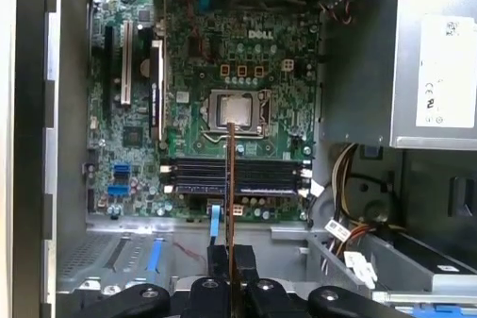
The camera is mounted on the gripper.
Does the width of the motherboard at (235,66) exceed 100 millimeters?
Yep
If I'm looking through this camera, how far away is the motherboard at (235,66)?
15.9 inches.
